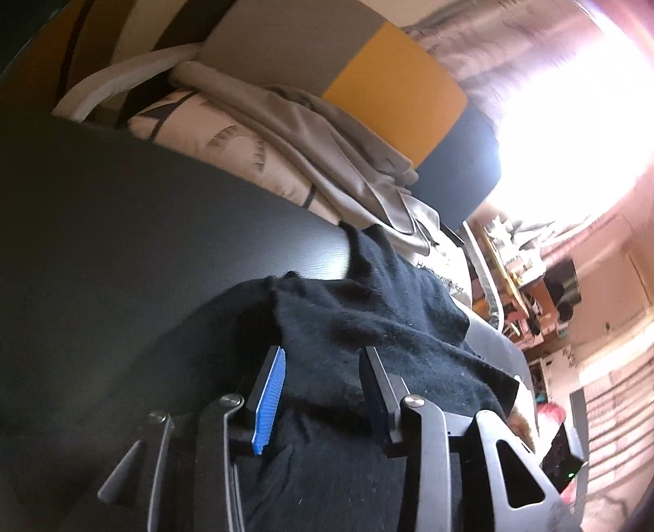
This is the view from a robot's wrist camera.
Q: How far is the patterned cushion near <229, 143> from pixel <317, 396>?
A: Approximately 16.7 inches
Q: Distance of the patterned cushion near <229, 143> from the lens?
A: Approximately 14.8 inches
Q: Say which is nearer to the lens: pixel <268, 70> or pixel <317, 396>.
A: Pixel <317, 396>
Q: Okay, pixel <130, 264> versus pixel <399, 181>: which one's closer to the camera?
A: Pixel <130, 264>
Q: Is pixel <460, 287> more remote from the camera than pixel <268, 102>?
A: Yes
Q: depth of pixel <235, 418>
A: Approximately 2.8 inches
